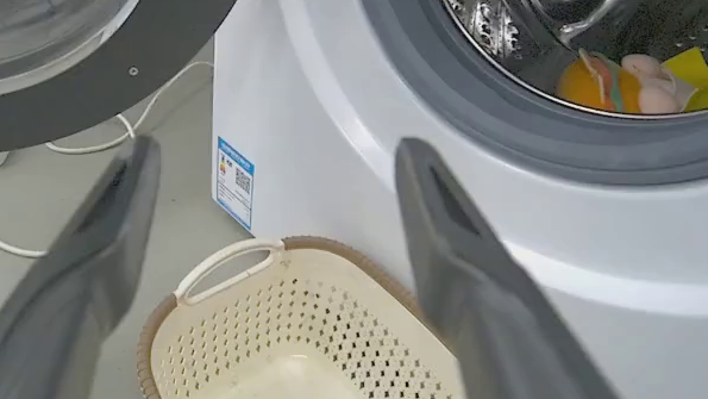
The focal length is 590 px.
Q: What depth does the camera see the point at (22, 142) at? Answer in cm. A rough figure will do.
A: 46
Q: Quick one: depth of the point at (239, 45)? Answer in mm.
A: 573
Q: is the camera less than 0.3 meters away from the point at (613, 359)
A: no
